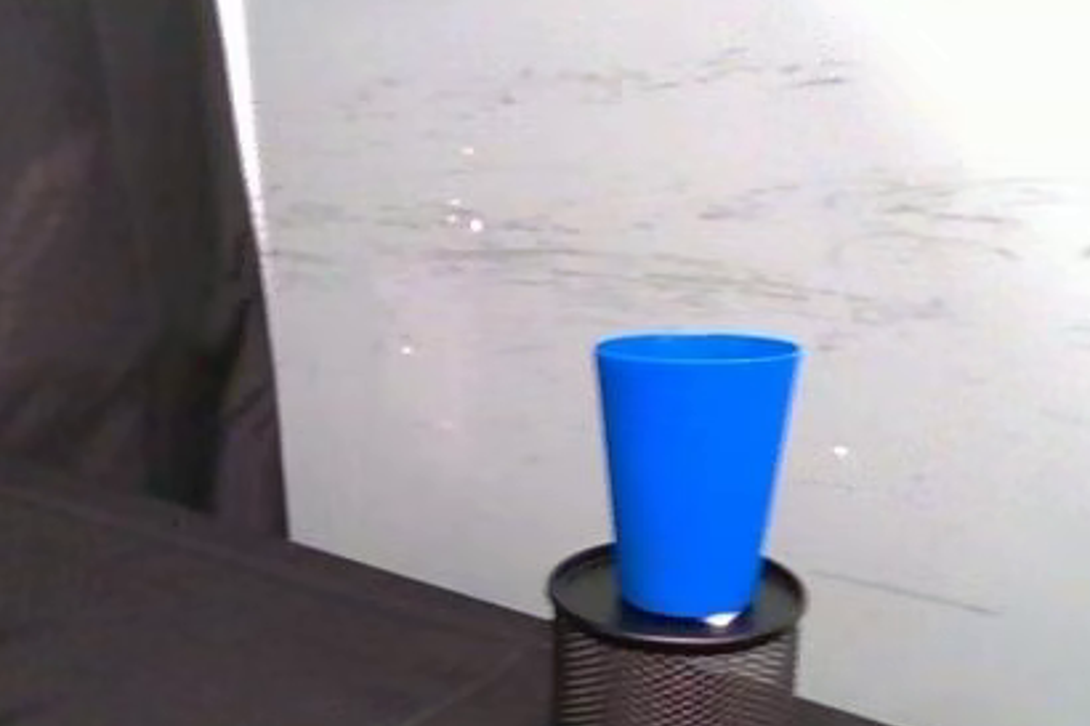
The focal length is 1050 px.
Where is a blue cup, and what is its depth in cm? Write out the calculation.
Position in the image: (697, 402)
Opposite edges: (610, 477), (774, 477)
Apparent size = 774 - 610 = 164 px
Actual size ≈ 4.9 cm
Depth = focal length · actual size / apparent size = 1050 · 4.9 / 164 = 31.4 cm
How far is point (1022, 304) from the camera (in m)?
0.611
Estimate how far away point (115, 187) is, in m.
0.947
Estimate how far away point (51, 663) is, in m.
0.523
